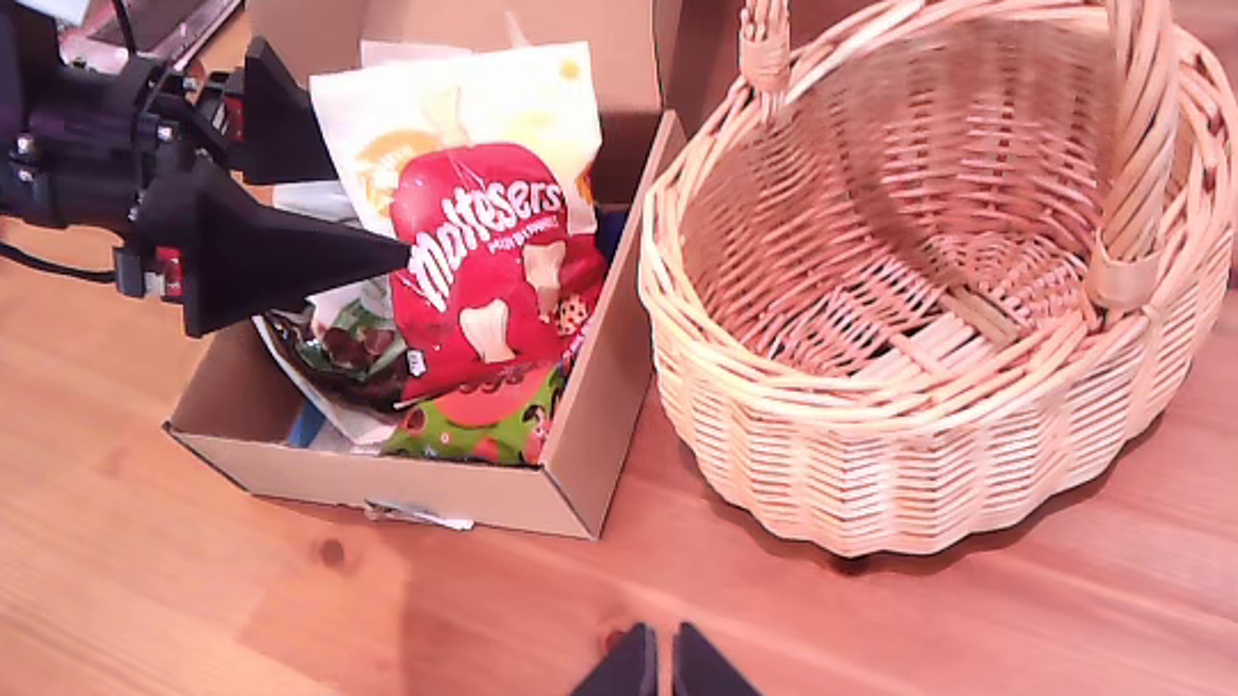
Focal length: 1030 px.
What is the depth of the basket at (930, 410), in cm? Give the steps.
Actual size ≈ 19.5 cm
Edges: (644, 220), (1234, 220)
Size in pixels = 1234 - 644 = 590 px
Distance = focal length * actual size / size in pixels = 1030 * 19.5 / 590 = 34.0 cm
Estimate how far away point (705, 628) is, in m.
0.430
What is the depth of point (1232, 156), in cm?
34.4
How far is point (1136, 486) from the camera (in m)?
0.410
